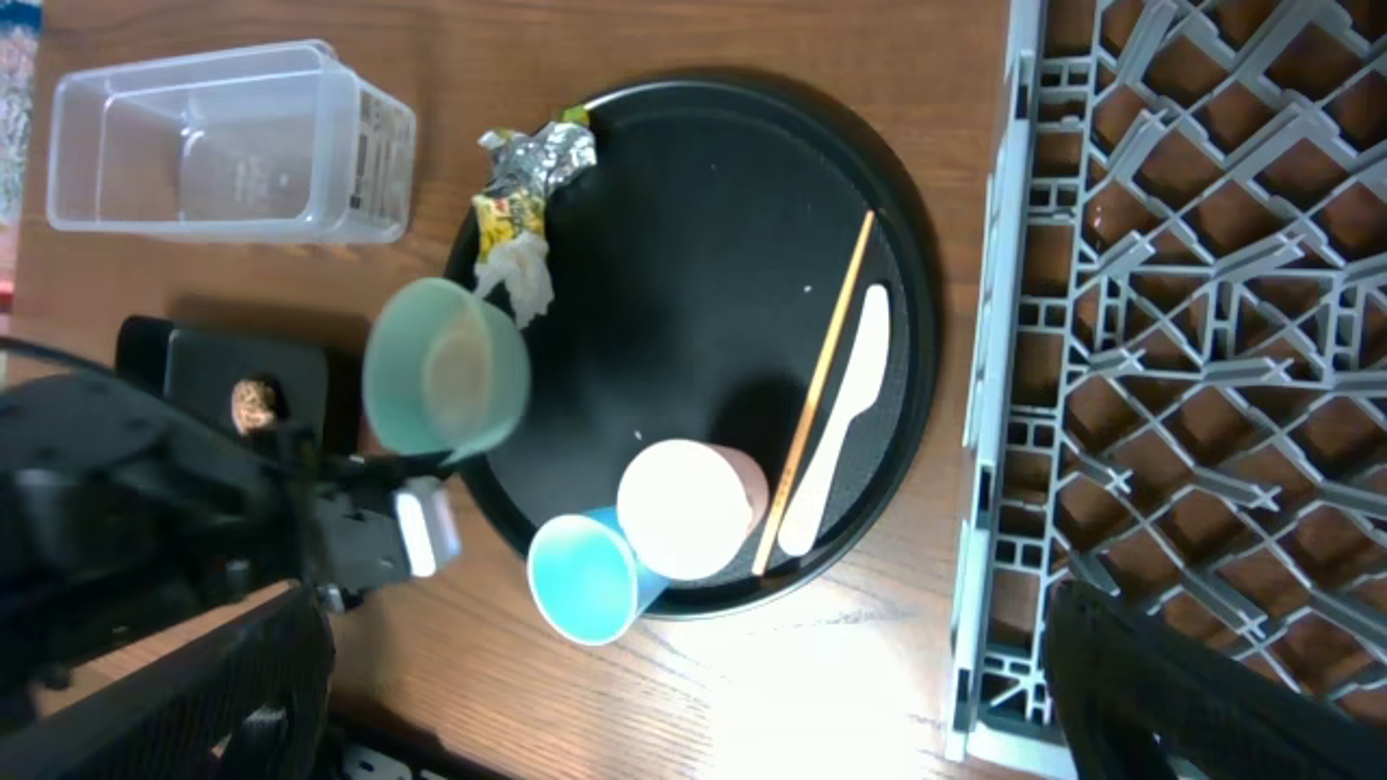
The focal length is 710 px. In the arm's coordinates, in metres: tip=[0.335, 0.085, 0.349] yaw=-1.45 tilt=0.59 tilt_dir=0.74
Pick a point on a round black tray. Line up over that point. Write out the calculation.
Round black tray: pixel (701, 228)
Where the gripper would land: (902, 469)
Offset right in the image ≈ -0.130 m
Offset up in the image ≈ 0.158 m
Image right, in the arm's axes = (cos(yaw), sin(yaw)) = (cos(-1.45), sin(-1.45)) = (0.121, -0.993)
Image up, in the arm's axes = (-sin(yaw), cos(yaw)) = (0.993, 0.121)
Move = offset right × image right + offset up × image up = -0.130 × (0.121, -0.993) + 0.158 × (0.993, 0.121) = (0.141, 0.148) m
Target = tip + move = (0.335, 0.085) + (0.141, 0.148) = (0.476, 0.233) m
Length of the move = √(0.141² + 0.148²) = 0.204 m
Already lined up (within 0.02 m)? 0.204 ≥ 0.02, so no
